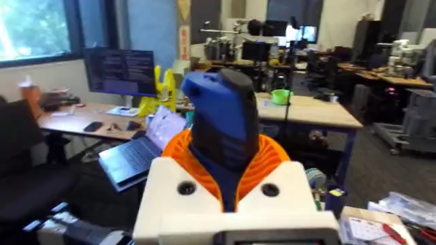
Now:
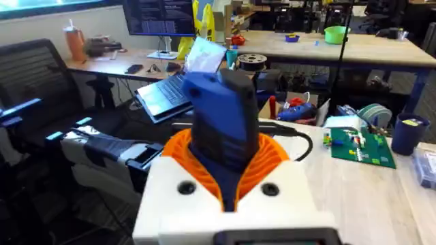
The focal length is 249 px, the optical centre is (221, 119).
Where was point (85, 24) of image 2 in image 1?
[42, 79]
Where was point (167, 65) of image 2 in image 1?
[128, 124]
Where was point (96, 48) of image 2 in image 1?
[52, 102]
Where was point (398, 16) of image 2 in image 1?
[331, 77]
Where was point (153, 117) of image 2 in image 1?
[116, 184]
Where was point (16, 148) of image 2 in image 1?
out of view
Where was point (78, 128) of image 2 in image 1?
[55, 216]
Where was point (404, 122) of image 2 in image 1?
[331, 192]
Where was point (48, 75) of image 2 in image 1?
out of view
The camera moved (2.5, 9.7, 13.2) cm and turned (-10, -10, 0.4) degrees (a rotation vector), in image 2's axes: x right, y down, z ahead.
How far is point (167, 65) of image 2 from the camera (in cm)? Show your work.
Same point in image 1: (128, 124)
Lens distortion: small
Without the rotation = (128, 124) rotated by (10, 10, -0.4) degrees = (174, 81)
Parallax in y = 81 − 65 = 16 px
Pixels from centre = 81 − 119 = -38 px
Depth = (focal length × move down − pixels from centre × move ahead) / parallax = (249 × 9.7 − (-38) × 13.2) / 16 = (2415.3 − (-501.6)) / 16 = 2916.9 / 16 = 182.3 cm
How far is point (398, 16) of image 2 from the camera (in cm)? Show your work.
Same point in image 1: (331, 77)
Lens distortion: small
Without the rotation = (331, 77) rotated by (10, 10, -0.4) degrees = (395, 22)
Parallax in y = 22 − 16 = 6 px, too small to triangulate
Depth ≈ 560.8 cm
